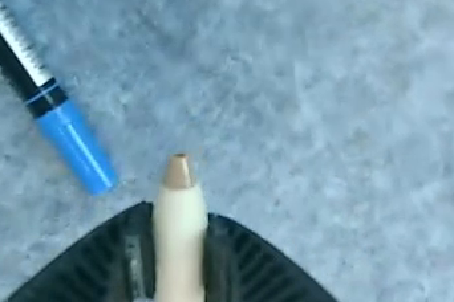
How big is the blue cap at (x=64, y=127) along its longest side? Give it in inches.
I make the blue cap at (x=64, y=127) about 1.0in.

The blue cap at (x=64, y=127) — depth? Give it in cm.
It's 14.8cm away.

